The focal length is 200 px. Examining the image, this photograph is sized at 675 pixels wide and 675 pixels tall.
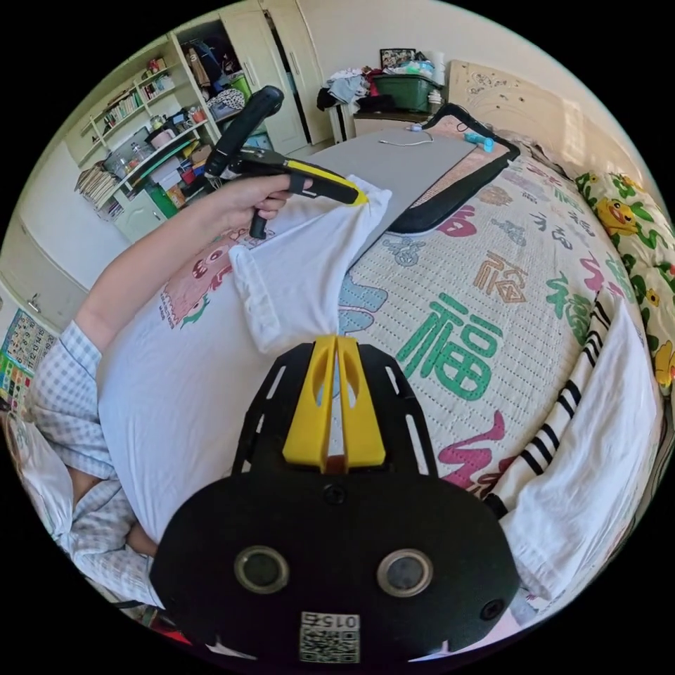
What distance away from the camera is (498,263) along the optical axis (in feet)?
0.69

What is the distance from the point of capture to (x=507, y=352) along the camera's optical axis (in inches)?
6.50

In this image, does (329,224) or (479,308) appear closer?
(479,308)

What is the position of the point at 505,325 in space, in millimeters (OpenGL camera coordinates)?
(189, 18, -176)

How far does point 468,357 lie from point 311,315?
0.576 ft

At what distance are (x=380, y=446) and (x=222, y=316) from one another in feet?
0.86

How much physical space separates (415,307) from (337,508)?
0.672 ft

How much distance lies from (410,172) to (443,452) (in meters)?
0.54

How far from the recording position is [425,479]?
1.82 inches

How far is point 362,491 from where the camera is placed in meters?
0.04

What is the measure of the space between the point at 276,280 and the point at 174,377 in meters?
0.20

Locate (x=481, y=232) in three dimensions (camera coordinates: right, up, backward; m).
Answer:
(0.230, 0.175, -0.239)

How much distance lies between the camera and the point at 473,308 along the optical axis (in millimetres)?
195

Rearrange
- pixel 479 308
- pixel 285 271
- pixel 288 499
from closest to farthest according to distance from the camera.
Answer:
pixel 288 499, pixel 479 308, pixel 285 271

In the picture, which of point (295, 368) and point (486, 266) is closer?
point (295, 368)

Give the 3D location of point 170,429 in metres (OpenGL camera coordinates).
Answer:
(-0.225, -0.118, -0.190)

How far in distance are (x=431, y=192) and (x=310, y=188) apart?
0.860 feet

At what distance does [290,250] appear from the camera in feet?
0.88

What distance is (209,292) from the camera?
26.9 cm

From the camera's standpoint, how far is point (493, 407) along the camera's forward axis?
0.490 feet

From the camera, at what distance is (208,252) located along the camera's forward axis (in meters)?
0.32

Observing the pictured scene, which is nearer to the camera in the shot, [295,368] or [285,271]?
[295,368]

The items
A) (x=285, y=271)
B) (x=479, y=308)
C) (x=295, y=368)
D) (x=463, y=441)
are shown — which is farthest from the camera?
(x=285, y=271)
